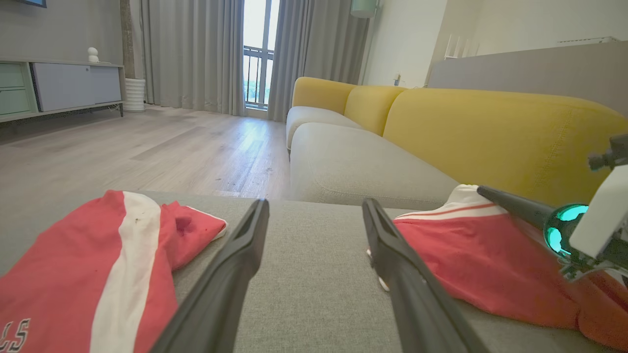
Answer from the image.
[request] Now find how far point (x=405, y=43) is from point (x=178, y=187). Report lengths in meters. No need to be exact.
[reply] 2.2
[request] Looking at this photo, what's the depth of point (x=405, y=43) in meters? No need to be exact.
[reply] 2.1
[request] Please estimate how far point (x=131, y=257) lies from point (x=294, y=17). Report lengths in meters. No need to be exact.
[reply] 3.7
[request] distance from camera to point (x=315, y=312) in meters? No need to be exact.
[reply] 0.2
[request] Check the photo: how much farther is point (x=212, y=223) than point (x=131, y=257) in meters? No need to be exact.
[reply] 0.1
